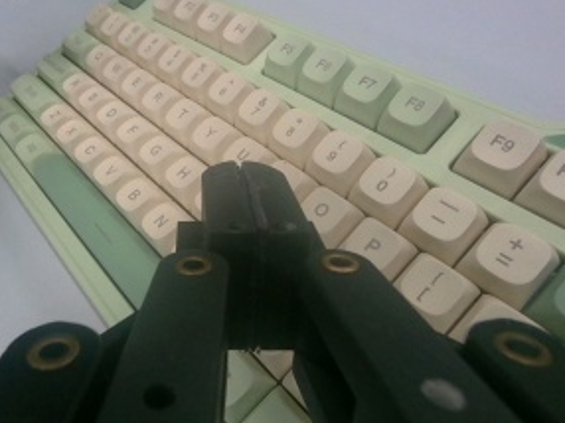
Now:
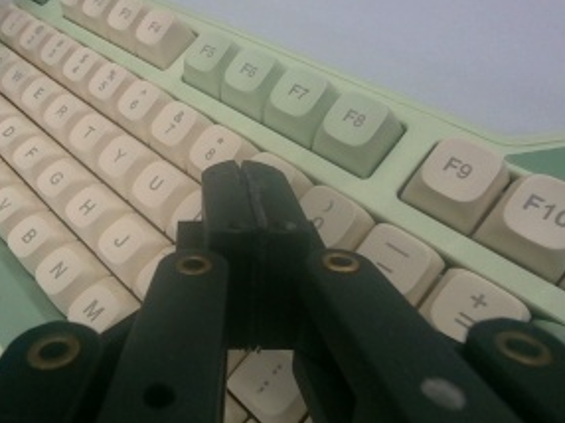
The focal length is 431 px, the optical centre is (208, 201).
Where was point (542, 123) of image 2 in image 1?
out of view
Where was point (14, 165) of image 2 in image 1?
[117, 139]
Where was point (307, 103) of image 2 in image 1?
[374, 92]
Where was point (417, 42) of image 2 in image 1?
[469, 47]
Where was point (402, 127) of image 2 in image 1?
[455, 112]
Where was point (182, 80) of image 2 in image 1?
[262, 73]
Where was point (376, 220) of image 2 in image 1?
[430, 185]
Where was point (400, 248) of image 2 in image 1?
[451, 205]
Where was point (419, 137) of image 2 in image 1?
[470, 120]
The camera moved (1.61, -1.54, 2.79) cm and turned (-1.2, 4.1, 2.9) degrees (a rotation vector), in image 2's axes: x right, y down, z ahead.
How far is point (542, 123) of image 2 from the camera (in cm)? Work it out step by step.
Match in image 1: out of view, so can't triangulate
Depth ≈ 14.0 cm
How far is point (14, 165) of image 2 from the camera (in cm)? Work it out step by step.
Match in image 1: (117, 139)
Lens distortion: small
With the camera's turn undone = (117, 139) rotated by (1.2, -4.1, -2.9) degrees = (81, 134)
Disparity in x = 81 - 14 = 67 px
Pixels from centre = 81 - 208 = -127 px
Depth = (focal length × move right - pixels from centre × move ahead) / disparity = (431 × 1.61 - (-127) × 2.79) / 67 = (693.91 - (-354.33)) / 67 = 1048.24 / 67 = 15.6 cm
